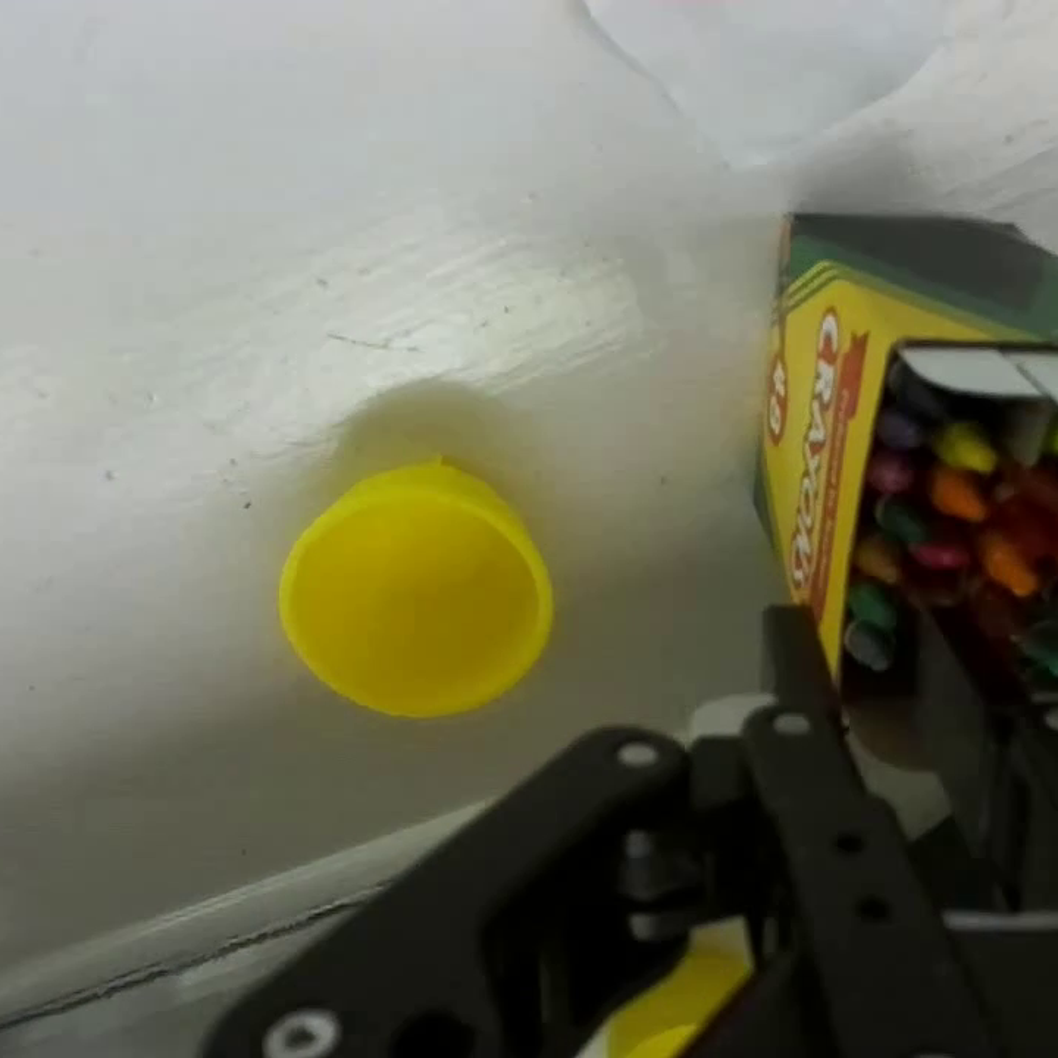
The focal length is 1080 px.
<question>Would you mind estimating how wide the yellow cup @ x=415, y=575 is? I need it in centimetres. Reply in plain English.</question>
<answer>The width of the yellow cup @ x=415, y=575 is 6.0 cm.</answer>
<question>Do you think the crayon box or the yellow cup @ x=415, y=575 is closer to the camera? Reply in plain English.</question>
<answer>Between the crayon box and the yellow cup @ x=415, y=575, the one that comes first in depth is the crayon box.</answer>
